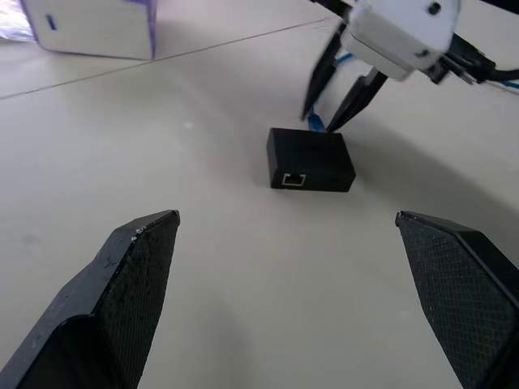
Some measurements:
Range to the small black box at (306, 160)? Roughly is fine.
206 mm.
With the gripper opened to 100 mm, will the small black box at (306, 160) fit between the fingers?
Yes.
